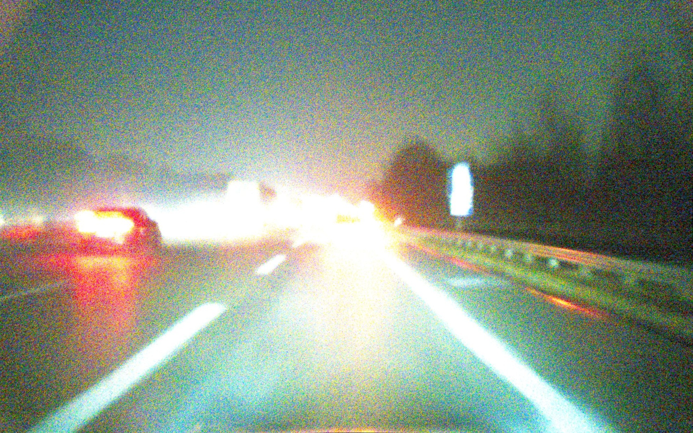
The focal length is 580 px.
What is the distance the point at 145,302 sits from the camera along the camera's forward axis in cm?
986

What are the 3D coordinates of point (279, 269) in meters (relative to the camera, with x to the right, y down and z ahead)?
(-2.05, 1.51, 16.44)

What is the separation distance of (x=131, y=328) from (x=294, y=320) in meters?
2.22

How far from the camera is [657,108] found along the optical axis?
15534 mm

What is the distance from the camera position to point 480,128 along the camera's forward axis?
31633mm

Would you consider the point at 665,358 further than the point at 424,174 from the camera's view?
No

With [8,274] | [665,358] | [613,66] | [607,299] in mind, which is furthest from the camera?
[613,66]

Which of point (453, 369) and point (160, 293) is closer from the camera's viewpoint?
point (453, 369)

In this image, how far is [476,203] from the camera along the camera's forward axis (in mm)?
31893

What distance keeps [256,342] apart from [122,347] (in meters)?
1.50

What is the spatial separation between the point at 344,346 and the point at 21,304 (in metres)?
5.96

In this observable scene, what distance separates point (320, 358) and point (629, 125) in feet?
41.6

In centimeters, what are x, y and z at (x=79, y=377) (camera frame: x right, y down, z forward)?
(-255, 147, 546)

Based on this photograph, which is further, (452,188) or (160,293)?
(452,188)

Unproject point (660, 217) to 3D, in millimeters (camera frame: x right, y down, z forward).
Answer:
(8492, 104, 16062)

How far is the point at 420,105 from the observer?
31.8m

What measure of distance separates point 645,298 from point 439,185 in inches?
858

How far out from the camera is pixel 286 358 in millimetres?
6321

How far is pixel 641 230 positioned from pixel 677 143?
279 centimetres

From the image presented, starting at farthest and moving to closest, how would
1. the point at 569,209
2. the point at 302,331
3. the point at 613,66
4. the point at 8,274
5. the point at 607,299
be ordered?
the point at 569,209 → the point at 613,66 → the point at 8,274 → the point at 607,299 → the point at 302,331

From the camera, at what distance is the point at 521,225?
2600 cm

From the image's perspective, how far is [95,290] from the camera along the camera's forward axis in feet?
36.6

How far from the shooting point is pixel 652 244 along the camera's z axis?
18.5m
